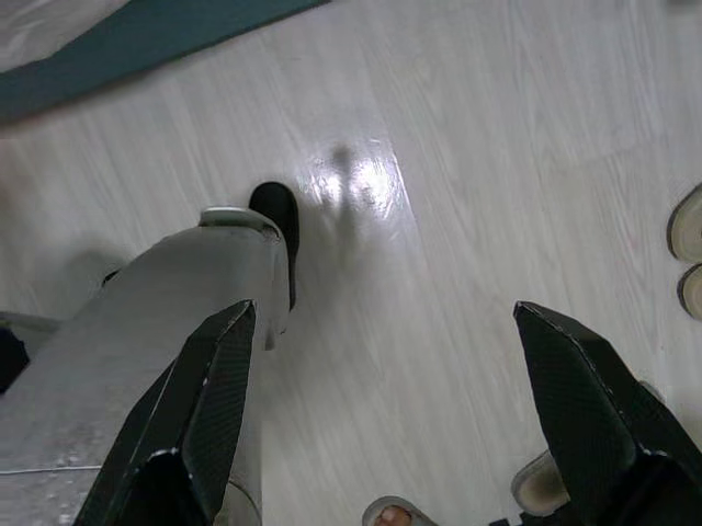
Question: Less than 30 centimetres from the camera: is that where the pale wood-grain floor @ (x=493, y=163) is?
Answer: nope

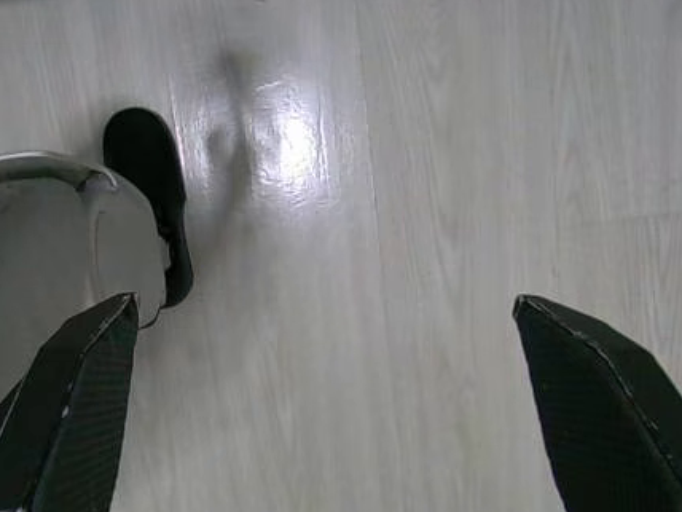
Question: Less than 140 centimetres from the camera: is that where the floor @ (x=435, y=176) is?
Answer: yep

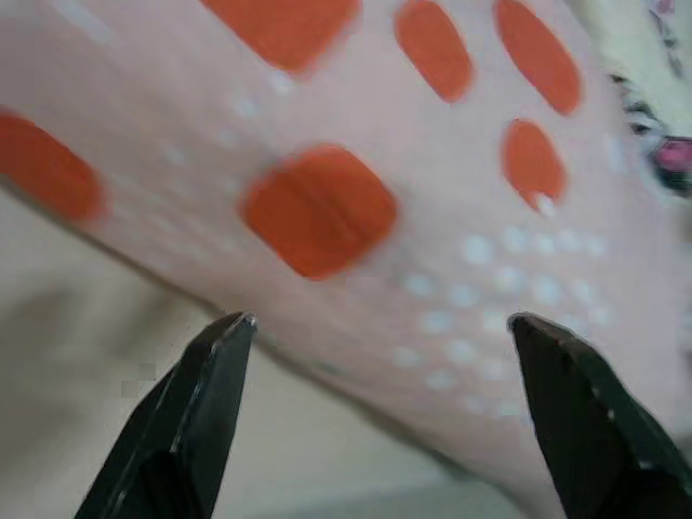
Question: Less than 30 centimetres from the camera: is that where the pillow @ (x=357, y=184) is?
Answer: yep

